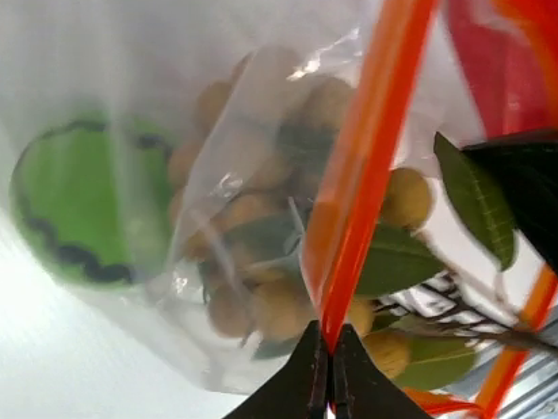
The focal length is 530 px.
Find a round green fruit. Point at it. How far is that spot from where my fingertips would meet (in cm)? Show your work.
Where the fingertips would meet: at (335, 335), depth ~ 14.9 cm
Round green fruit: at (88, 187), depth ~ 28.1 cm
Forward = object depth - fingertip depth = 28.1 - 14.9 = 13.2 cm
Right of the fingertips ~ -13.4 cm
Down from the fingertips ~ -6.1 cm
Straight-line distance = sqrt(forward**2 + right**2 + down**2) = sqrt(13.2**2 + (-13.4)**2 + (-6.1)**2) = 19.8 cm
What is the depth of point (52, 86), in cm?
26.6
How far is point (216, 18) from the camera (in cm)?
28.9
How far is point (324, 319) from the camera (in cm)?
13.3
